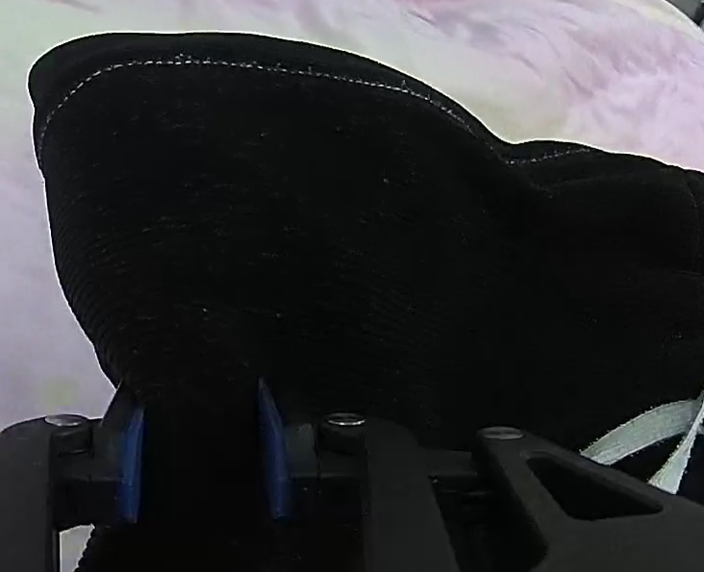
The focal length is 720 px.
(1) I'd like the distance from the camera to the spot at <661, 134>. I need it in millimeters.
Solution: 1015 millimeters
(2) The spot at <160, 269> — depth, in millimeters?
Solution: 142 millimeters
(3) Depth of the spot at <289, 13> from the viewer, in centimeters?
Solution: 65 centimeters
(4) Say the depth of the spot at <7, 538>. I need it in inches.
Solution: 3 inches
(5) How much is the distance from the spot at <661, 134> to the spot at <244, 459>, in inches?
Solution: 41 inches
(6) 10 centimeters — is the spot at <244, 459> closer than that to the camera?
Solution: No
